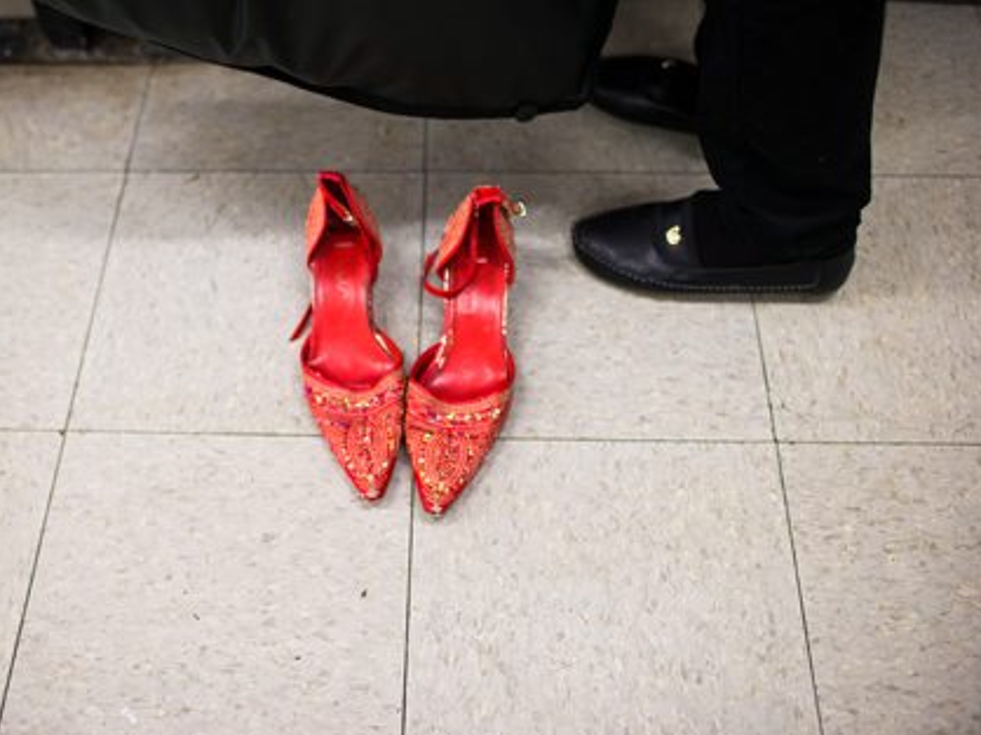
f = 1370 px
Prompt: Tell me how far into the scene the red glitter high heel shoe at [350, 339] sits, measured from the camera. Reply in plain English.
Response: 1.158 metres.

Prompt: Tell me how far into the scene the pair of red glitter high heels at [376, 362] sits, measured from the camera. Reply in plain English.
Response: 1.148 metres.

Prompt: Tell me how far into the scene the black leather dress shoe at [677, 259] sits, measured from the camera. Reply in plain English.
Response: 1.184 metres.

